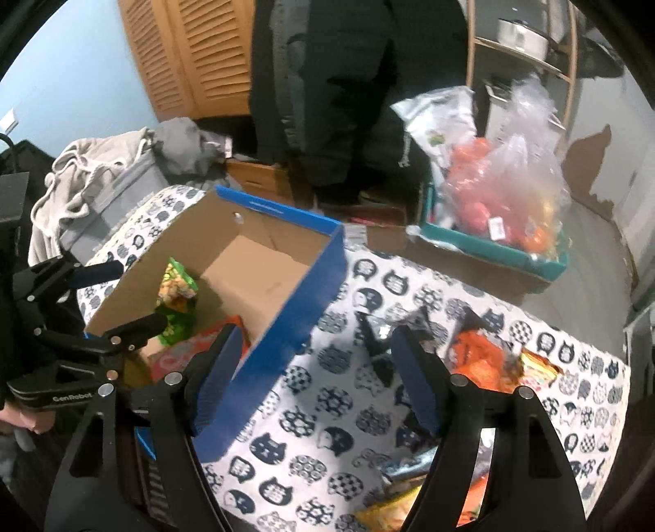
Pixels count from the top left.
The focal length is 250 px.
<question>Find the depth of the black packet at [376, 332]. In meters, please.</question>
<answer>0.257 meters.</answer>
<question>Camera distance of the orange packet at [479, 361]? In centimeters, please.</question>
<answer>21.2 centimeters.</answer>
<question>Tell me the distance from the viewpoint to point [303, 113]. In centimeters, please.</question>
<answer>48.4 centimeters.</answer>
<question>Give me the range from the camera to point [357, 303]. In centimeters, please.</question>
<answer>32.4 centimeters.</answer>
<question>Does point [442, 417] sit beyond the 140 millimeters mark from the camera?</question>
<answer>No.</answer>
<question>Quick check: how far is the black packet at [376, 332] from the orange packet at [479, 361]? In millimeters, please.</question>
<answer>122 millimeters.</answer>
